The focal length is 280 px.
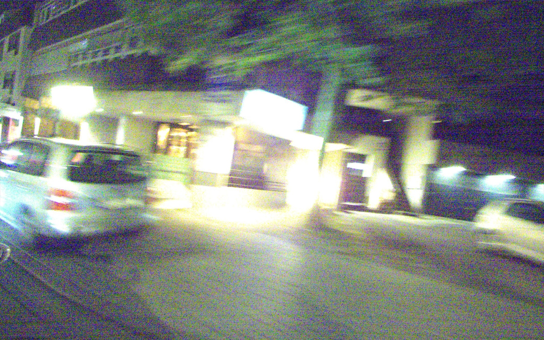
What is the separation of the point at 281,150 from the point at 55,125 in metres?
15.9

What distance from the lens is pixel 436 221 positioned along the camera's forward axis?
13.0 metres

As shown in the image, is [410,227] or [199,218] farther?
[410,227]

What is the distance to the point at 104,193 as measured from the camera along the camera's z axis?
13.3 ft

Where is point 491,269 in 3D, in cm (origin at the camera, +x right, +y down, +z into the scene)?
(484, 195, 620)

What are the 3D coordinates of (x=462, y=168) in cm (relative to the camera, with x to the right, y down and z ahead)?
(900, -43, 1330)

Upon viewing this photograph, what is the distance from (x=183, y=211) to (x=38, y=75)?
734 inches

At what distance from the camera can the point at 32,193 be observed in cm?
385

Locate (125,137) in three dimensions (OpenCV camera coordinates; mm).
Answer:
(-6028, -1586, 11413)

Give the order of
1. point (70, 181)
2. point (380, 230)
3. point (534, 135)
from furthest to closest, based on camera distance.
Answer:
point (534, 135), point (380, 230), point (70, 181)

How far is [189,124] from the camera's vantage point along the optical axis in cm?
1065

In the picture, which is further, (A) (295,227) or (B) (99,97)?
(B) (99,97)

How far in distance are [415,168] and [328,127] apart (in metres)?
9.88

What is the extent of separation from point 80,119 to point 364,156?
1646cm

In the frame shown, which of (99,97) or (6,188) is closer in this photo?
(6,188)

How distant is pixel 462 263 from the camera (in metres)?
6.45

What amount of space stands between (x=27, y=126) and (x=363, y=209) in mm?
23972

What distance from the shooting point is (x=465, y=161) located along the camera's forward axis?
522 inches

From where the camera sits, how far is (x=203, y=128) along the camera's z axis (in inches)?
326

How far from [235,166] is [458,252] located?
10287 millimetres

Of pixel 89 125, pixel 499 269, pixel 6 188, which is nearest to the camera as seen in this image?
pixel 6 188

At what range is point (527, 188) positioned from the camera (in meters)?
14.0

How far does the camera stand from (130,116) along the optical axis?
37.0ft
